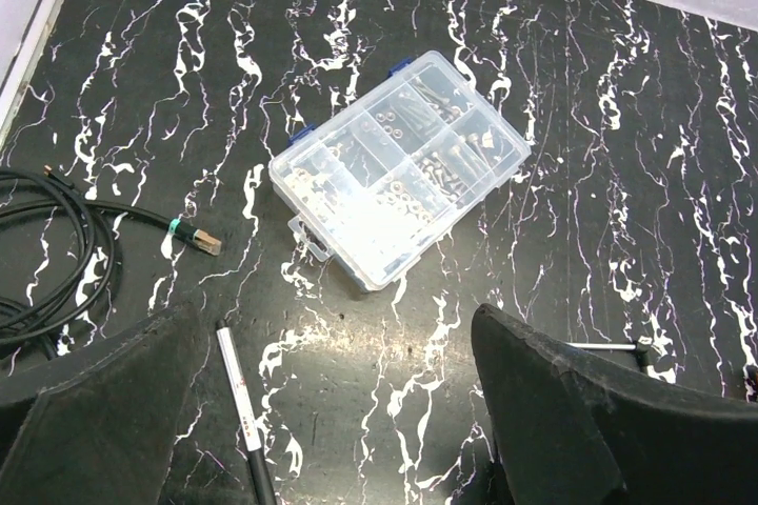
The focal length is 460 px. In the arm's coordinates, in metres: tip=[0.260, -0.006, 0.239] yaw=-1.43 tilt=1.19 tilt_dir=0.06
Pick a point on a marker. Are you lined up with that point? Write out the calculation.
Marker: pixel (264, 486)
Where the gripper would land if lowered vertically: (284, 362)
Offset right in the image ≈ -0.012 m
Offset up in the image ≈ -0.089 m
Image right, in the arm's axes = (cos(yaw), sin(yaw)) = (cos(-1.43), sin(-1.43)) = (0.140, -0.990)
Image up, in the arm's axes = (-sin(yaw), cos(yaw)) = (0.990, 0.140)
Move = offset right × image right + offset up × image up = -0.012 × (0.140, -0.990) + (-0.089) × (0.990, 0.140) = (-0.090, -0.001) m
Goal = tip + move = (0.260, -0.006) + (-0.090, -0.001) = (0.170, -0.007) m
Distance to move = √((-0.090)² + (-0.001)²) = 0.090 m
Lined up (within 0.02 m)? 0.090 ≥ 0.02, so no
